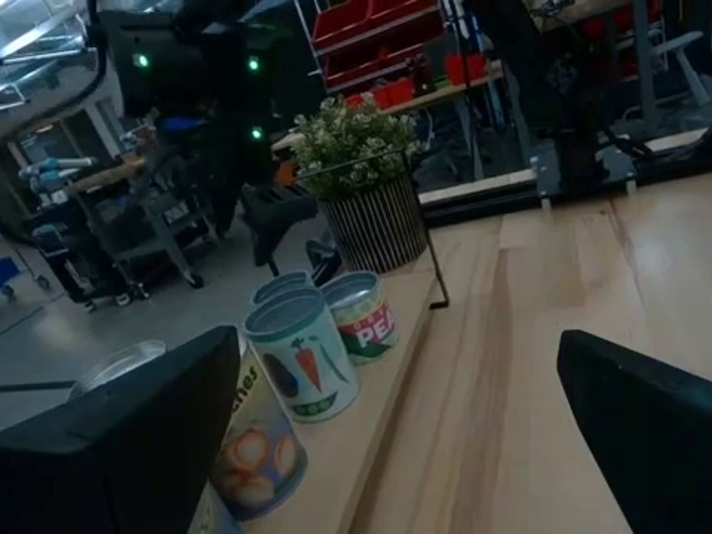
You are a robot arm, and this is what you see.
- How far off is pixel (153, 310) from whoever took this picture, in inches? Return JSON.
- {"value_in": 136.8}
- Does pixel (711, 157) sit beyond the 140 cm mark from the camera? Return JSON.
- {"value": false}
